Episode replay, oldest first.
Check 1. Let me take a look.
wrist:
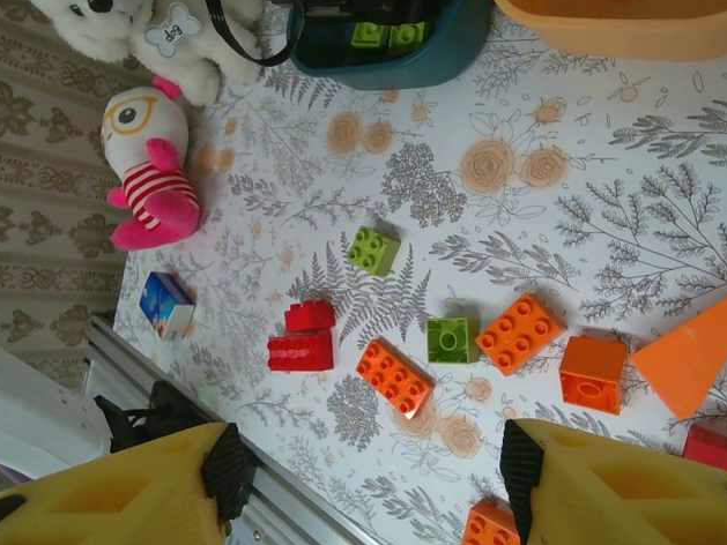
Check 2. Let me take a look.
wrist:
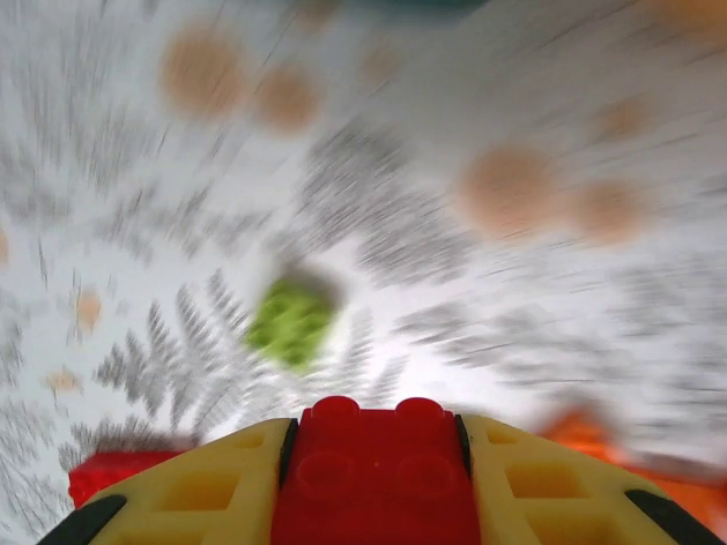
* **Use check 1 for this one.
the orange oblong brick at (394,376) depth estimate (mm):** 350
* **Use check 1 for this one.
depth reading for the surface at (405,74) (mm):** 321
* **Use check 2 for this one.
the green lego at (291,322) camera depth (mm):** 195
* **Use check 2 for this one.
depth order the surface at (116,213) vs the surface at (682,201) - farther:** surface at (116,213)
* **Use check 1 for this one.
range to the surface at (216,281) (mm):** 517
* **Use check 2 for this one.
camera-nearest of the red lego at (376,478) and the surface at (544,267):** red lego at (376,478)
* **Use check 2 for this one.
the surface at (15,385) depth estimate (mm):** 243
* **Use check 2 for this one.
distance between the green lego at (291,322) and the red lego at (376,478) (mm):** 125
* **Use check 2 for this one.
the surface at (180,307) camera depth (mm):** 223
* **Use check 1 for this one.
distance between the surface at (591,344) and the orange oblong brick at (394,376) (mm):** 144
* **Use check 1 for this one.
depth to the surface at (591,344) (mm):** 266
